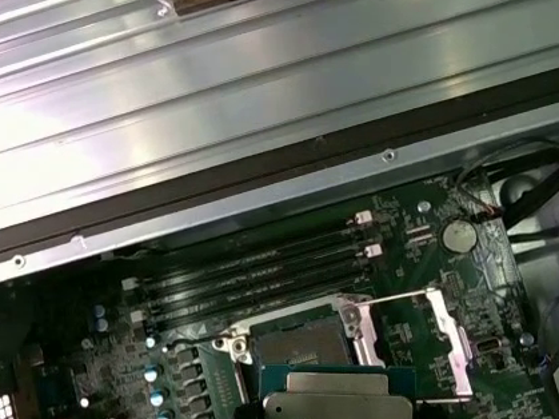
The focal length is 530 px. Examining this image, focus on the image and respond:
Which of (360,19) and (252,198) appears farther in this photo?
(360,19)

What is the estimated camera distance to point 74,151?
0.371m

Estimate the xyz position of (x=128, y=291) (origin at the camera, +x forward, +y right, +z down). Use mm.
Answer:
(324, -92, 50)

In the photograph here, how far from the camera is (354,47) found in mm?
366

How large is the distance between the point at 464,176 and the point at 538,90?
0.146 meters

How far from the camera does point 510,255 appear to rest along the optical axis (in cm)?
32.4

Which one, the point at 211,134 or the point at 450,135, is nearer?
the point at 450,135

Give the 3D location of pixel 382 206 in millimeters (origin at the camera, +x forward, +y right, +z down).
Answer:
(333, 65, -2)

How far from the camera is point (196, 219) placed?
188 millimetres

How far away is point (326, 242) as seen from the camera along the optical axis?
330 millimetres

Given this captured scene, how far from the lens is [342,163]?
0.186 m

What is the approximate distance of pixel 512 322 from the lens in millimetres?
320

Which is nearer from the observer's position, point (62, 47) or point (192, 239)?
point (192, 239)

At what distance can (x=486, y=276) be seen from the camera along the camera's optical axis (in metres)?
0.324

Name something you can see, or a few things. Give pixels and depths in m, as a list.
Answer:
- cpu cover (419, 343): 0.322 m

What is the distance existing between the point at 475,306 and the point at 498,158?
98mm

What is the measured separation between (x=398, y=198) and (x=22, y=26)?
0.970ft

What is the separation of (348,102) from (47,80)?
0.215m
